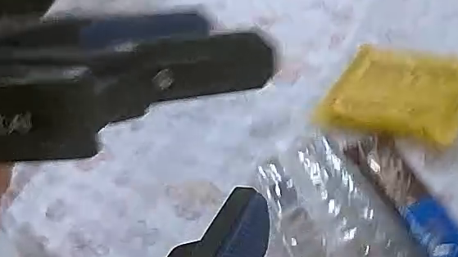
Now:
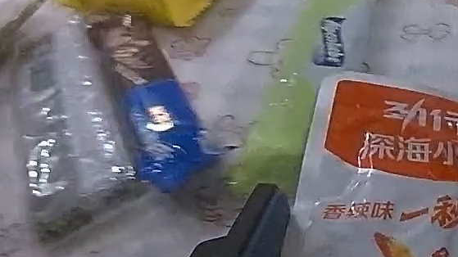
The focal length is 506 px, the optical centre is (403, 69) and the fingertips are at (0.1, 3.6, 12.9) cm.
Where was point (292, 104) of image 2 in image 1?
out of view
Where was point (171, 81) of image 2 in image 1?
[431, 199]
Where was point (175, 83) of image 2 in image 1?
[433, 200]
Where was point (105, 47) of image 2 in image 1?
[371, 169]
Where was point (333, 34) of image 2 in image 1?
out of view
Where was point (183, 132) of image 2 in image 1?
[450, 241]
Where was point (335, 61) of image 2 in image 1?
out of view
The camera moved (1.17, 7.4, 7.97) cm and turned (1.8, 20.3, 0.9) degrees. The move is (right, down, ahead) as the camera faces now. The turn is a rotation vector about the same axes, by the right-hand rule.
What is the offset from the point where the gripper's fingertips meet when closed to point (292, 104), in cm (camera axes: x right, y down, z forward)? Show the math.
In image 1: out of view, so can't triangulate
Depth ≈ 16.2 cm
Right of the camera = (x - centre x) · depth / focal length = (292 - 403) · 16.2 / 506 = -3.6 cm
Down from the camera = (y - centre y) · depth / focal length = (104 - 69) · 16.2 / 506 = 1.1 cm
From the fingertips = (right, down, depth) - fingertips = (-3.6, 1.1, 16.2) - (0.1, 3.6, 12.9) = (-3.7, -2.5, 3.3) cm
Between the fingers? no
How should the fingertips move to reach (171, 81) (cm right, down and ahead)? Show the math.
In image 1: (431, 199)
Lens distortion: large, but it mostly cancels out here
Corrected for the turn = (431, 199) rotated by (-1.8, -20.3, -0.9) degrees = (249, 223)
Disparity in y = 223 - 81 = 142 px
Pixels from centre = 223 - 69 = 154 px
Depth = (focal length · move down - pixels from centre · move ahead) / disparity = (506 · 7.4 - 154 · 7.97) / 142 = (3744.4 - 1227.38) / 142 = 2517.02 / 142 = 17.7 cm
Right of the camera ≈ -8.8 cm
Down from the camera ≈ 0.5 cm
From the fingertips = (right, down, depth) - fingertips = (-8.8, 0.5, 17.7) - (0.1, 3.6, 12.9) = (-8.9, -3.1, 4.8) cm
Between the fingers? no
